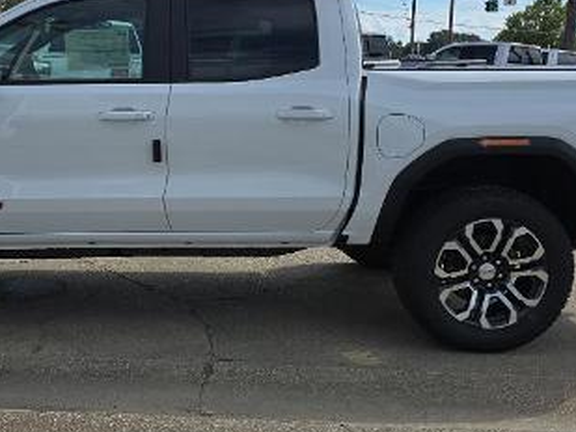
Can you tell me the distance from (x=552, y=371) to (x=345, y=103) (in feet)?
5.55

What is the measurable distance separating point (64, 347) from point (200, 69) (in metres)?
1.63

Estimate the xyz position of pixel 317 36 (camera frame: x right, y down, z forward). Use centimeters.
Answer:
(15, -94, 489)

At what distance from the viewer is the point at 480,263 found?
196 inches

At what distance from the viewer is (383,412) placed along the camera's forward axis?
4.19 m

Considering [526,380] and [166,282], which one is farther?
[166,282]

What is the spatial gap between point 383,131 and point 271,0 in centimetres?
92

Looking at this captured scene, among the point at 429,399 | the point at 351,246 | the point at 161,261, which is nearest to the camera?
the point at 429,399

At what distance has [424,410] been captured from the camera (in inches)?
167

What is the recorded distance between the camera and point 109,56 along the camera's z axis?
474cm

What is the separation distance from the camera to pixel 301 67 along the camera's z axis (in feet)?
15.9

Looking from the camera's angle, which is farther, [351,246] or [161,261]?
[161,261]

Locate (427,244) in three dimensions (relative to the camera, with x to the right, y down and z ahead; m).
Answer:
(0.71, 0.15, 4.88)

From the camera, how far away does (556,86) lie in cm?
491

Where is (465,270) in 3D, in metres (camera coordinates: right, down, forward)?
(0.91, 0.28, 4.98)

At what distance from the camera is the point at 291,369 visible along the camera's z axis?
466 cm

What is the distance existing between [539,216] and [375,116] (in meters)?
0.98

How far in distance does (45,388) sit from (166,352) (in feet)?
2.50

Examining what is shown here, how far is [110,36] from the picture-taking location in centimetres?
476

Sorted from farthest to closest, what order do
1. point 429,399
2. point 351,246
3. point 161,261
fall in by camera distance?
point 161,261
point 351,246
point 429,399

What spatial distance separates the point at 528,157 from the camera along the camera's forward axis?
198 inches

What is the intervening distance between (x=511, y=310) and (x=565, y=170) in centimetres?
78
